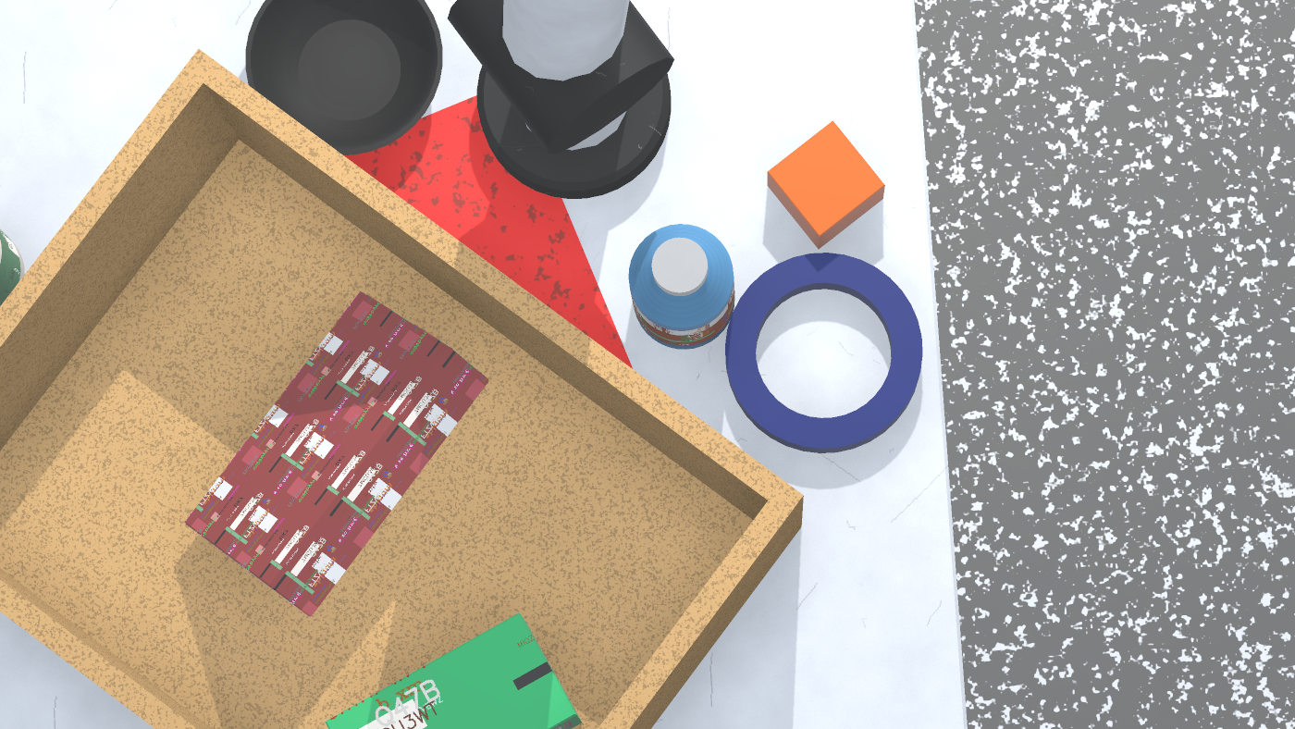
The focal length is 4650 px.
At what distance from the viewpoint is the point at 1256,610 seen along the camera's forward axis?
3.212m

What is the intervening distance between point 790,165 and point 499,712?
34.6 centimetres

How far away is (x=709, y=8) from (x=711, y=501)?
0.282 m

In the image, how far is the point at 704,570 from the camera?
259.3 centimetres

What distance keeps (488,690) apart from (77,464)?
0.283 m

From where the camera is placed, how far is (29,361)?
2.531 meters

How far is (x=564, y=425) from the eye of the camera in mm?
2605

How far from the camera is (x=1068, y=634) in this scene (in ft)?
10.542

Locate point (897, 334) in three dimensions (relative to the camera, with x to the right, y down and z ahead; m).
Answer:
(0.139, -0.017, 2.586)

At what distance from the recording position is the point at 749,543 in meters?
2.426

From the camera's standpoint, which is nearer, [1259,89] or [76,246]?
[76,246]

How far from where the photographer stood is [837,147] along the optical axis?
2578mm

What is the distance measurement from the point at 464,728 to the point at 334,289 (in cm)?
27.6

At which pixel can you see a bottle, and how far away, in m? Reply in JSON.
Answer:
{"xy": [682, 286], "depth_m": 2.490}

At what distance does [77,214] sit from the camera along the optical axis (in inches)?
96.81

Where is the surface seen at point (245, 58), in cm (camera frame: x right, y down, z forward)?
(-22.5, -17.1, 260.0)

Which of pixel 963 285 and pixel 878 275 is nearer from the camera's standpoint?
pixel 878 275

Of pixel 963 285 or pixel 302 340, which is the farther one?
pixel 963 285
